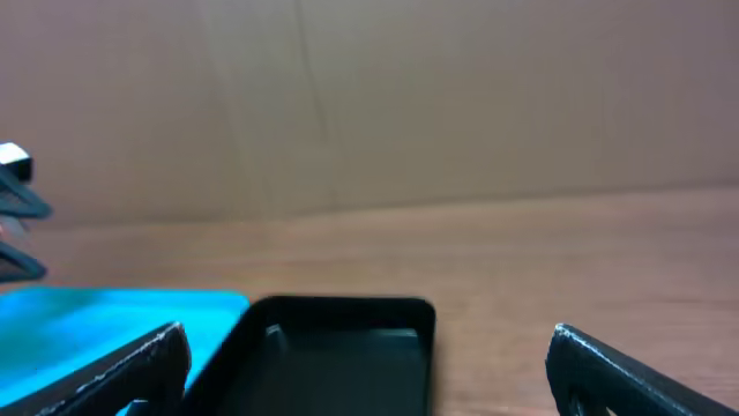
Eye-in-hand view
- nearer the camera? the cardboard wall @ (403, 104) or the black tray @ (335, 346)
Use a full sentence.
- The cardboard wall @ (403, 104) and the black tray @ (335, 346) differ in depth, and the closer of them is the black tray.
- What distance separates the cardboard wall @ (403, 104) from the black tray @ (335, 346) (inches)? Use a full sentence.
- The actual distance between the cardboard wall @ (403, 104) and the black tray @ (335, 346) is close to 14.4 inches.
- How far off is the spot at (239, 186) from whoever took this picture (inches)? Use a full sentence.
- The picture puts the spot at (239, 186) at a depth of 26.6 inches.
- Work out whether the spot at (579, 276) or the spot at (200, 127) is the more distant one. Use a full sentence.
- Between the spot at (579, 276) and the spot at (200, 127), the greater distance from the camera belongs to the spot at (200, 127).
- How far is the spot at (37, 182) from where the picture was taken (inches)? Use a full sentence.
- Measured from the camera, the spot at (37, 182) is 30.0 inches away.
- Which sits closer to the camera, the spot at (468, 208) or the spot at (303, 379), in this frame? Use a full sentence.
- From the camera's viewpoint, the closer of the spot at (468, 208) and the spot at (303, 379) is the spot at (303, 379).
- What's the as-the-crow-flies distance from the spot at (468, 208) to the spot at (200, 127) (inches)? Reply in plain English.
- Straight-line distance, the spot at (468, 208) to the spot at (200, 127): 18.4 inches.
